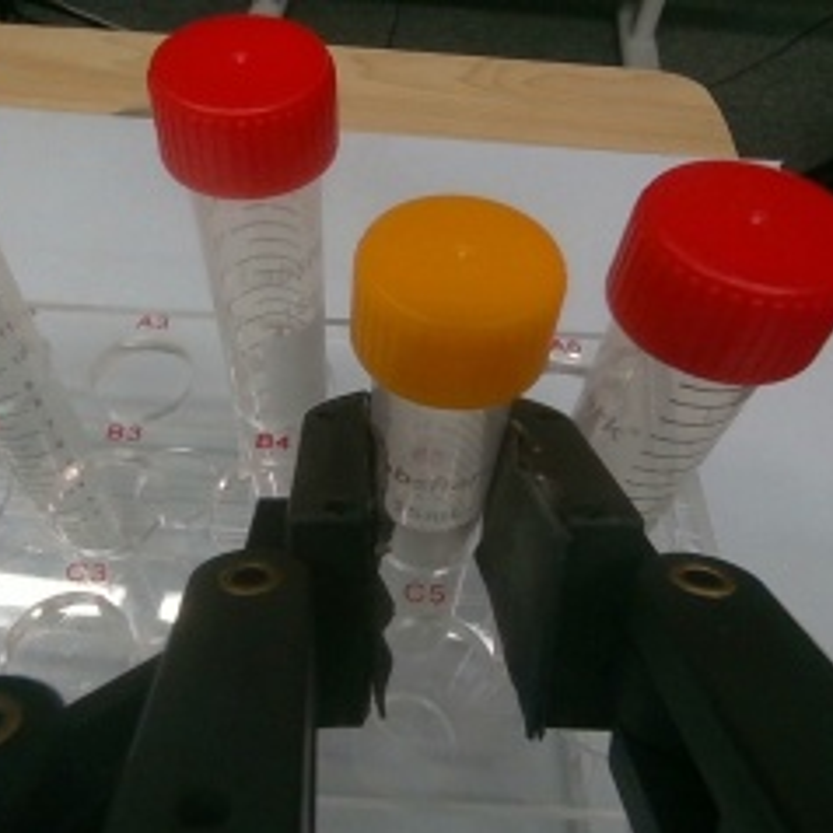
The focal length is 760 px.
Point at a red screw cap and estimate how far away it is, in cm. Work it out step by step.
Location: (239, 78)
Endpoints: (152, 106), (334, 106)
Apparent span = 334 - 152 = 182 px
True span ≈ 2.0 cm
Distance from the camera = focal length * true span / apparent span = 760 * 2.0 / 182 = 8.4 cm
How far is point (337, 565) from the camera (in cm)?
7.4
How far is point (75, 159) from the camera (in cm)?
27.3
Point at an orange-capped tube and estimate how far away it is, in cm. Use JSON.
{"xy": [456, 274], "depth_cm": 5.9}
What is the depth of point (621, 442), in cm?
7.8
